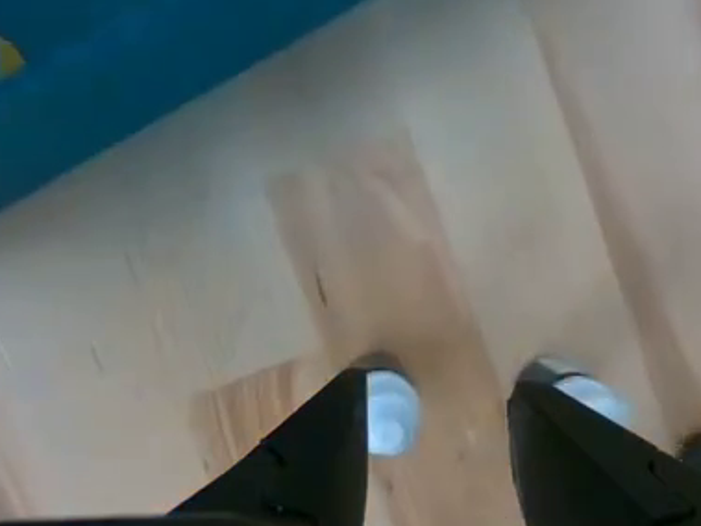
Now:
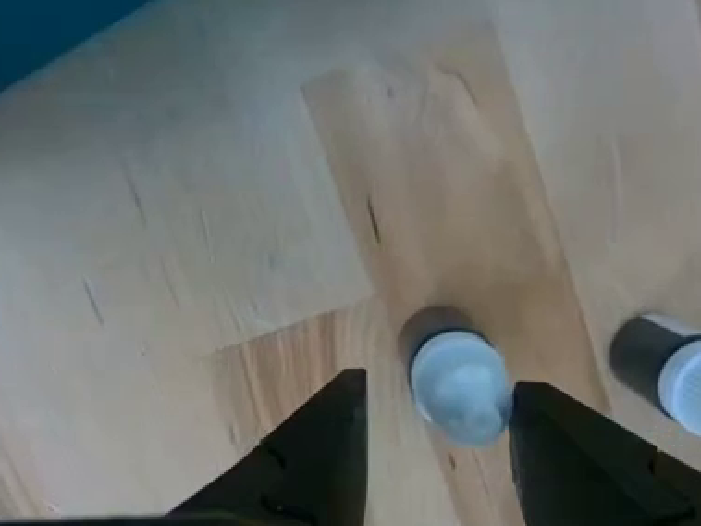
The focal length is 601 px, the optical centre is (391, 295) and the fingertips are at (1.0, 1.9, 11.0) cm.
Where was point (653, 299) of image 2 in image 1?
[547, 346]
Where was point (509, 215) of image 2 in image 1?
[429, 283]
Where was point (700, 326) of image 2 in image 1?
[586, 368]
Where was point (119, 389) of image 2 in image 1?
[113, 428]
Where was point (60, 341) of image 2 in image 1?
[67, 389]
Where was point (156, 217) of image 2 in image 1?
[148, 288]
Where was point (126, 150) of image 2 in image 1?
[127, 236]
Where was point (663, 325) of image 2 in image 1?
[553, 367]
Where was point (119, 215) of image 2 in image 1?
[118, 287]
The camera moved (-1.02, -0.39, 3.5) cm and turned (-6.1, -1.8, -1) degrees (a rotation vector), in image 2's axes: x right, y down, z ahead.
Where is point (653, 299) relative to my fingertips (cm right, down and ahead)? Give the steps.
Match in image 1: (547, 346)
Lens distortion: small
Corrected for the turn = (547, 346) rotated by (6.1, 1.8, 1) degrees = (566, 285)
Parallax in x = 566 - 653 = -87 px
Pixels from centre = 566 - 391 = 175 px
Depth = (focal length × move right - pixels from centre × move ahead) / parallax = (601 × (-1.02) - 175 × 3.5) / (-87) = (-613.02 - 612.5) / (-87) = -1225.52 / (-87) = 14.1 cm
Right of the camera = (x - centre x) × depth / focal length = (653 - 391) × 14.1 / 601 = 6.1 cm
Down from the camera = (y - centre y) × depth / focal length = (299 - 295) × 14.1 / 601 = 0.1 cm
Offset = (right, down, depth) - fingertips = (6.1, 0.1, 14.1) - (1.0, 1.9, 11.0) = (5.1, -1.8, 3.1) cm
If I closed now, would that point be between the fingertips? no
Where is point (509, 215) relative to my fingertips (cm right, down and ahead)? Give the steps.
Match in image 1: (429, 283)
Lens distortion: small
Corrected for the turn = (429, 283) rotated by (6.1, 1.8, 1) degrees = (449, 219)
Parallax in x = 449 - 509 = -60 px
Pixels from centre = 449 - 391 = 58 px
Depth = (focal length × move right - pixels from centre × move ahead) / parallax = (601 × (-1.02) - 58 × 3.5) / (-60) = (-613.02 - 203) / (-60) = -816.02 / (-60) = 13.6 cm
Right of the camera = (x - centre x) × depth / focal length = (509 - 391) × 13.6 / 601 = 2.7 cm
Down from the camera = (y - centre y) × depth / focal length = (215 - 295) × 13.6 / 601 = -1.8 cm
Offset = (right, down, depth) - fingertips = (2.7, -1.8, 13.6) - (1.0, 1.9, 11.0) = (1.7, -3.7, 2.6) cm
If I closed now, would that point be between the fingertips? no
